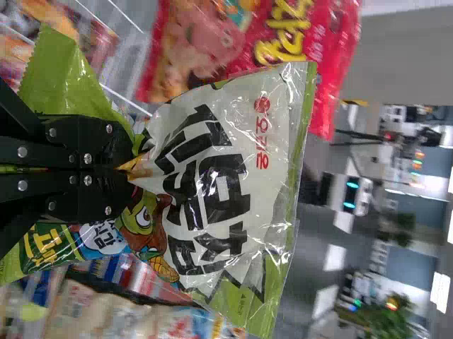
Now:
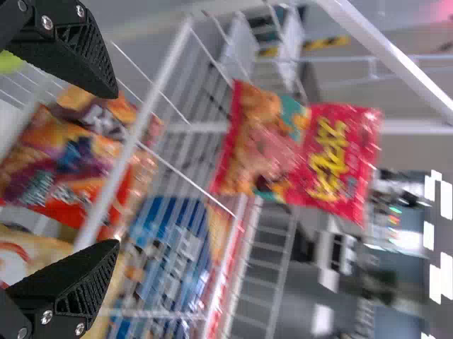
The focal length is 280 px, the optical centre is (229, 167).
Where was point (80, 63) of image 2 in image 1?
out of view
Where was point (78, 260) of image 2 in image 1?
on the gripper
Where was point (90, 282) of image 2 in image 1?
on the gripper
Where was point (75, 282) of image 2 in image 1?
on the gripper
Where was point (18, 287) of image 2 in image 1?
on the gripper
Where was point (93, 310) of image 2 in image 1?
on the gripper
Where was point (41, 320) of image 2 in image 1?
on the gripper
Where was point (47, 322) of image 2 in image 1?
on the gripper
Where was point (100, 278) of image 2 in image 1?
on the gripper
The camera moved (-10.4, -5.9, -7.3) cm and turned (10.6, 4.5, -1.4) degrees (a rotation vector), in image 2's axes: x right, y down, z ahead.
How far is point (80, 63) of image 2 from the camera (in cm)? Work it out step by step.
Same point in image 1: out of view, so can't triangulate
Depth by eye ≈ 13.3 cm
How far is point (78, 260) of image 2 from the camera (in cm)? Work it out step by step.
Same point in image 1: it moves with the camera, so can't triangulate
Depth by eye ≈ 12.7 cm
